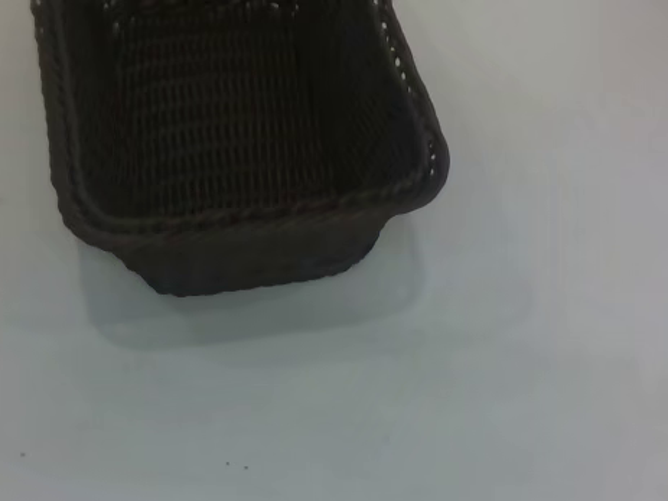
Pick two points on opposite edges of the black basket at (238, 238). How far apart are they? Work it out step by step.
Physical span ≈ 19.7 cm
Edge pixels: (49, 148), (447, 148)
Apparent span = 447 − 49 = 398 px
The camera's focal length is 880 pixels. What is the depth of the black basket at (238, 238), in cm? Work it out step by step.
Depth = focal length × physical span / apparent span = 880 × 19.7 / 398 = 43.6 cm
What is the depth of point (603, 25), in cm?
64.6
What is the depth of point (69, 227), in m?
0.418
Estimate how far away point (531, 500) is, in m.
0.460
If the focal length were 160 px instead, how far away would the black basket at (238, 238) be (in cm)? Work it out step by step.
Depth = focal length × physical span / apparent span = 160 × 19.7 / 398 = 7.9 cm
